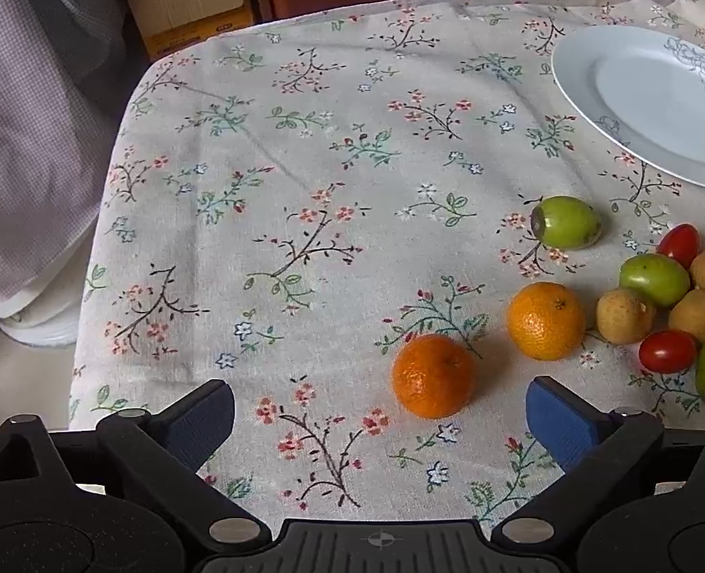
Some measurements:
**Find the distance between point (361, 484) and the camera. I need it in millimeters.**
Approximately 185 mm.

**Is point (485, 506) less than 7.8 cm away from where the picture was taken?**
nope

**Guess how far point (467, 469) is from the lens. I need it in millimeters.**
Its depth is about 184 mm.

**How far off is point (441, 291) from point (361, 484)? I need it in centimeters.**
Estimated: 9.7 cm.

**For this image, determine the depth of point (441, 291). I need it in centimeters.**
I'd estimate 23.2 cm.

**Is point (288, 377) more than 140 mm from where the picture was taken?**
yep

